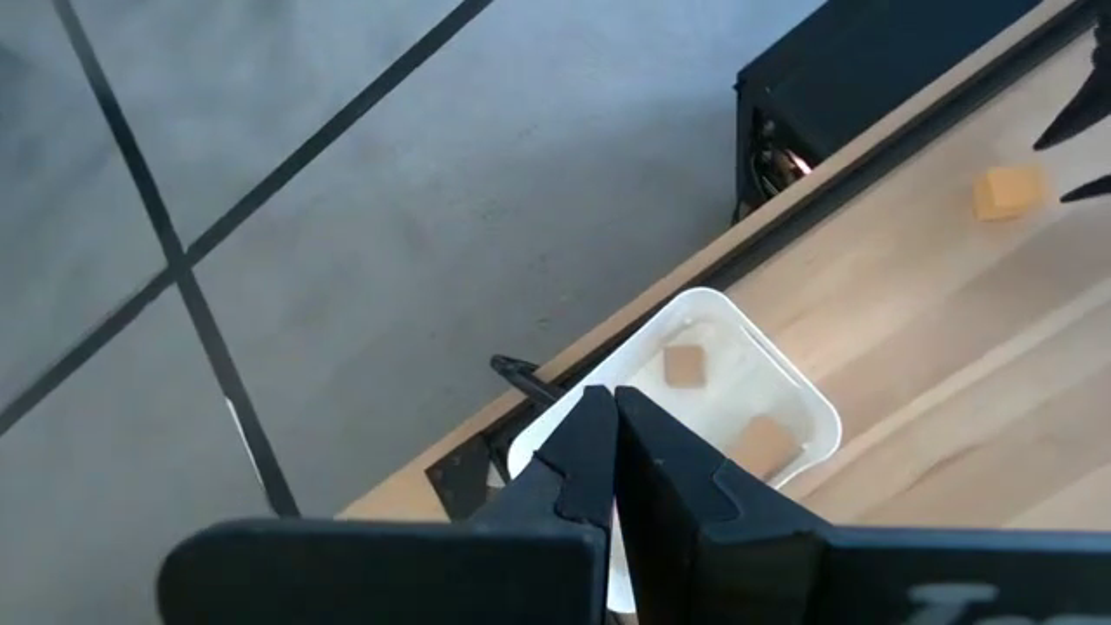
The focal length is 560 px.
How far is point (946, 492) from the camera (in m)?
0.39
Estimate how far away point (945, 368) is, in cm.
40.3
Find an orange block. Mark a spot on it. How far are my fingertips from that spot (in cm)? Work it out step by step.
Where the fingertips would meet: at (612, 416), depth ~ 11.0 cm
Orange block: at (1012, 188), depth ~ 41.0 cm
Forward = object depth - fingertip depth = 41.0 - 11.0 = 30.0 cm
Right of the fingertips ~ 32.3 cm
Down from the fingertips ~ -11.5 cm
Distance = sqrt(forward**2 + right**2 + down**2) = sqrt(30.0**2 + 32.3**2 + (-11.5)**2) = 45.6 cm
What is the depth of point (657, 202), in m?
1.37
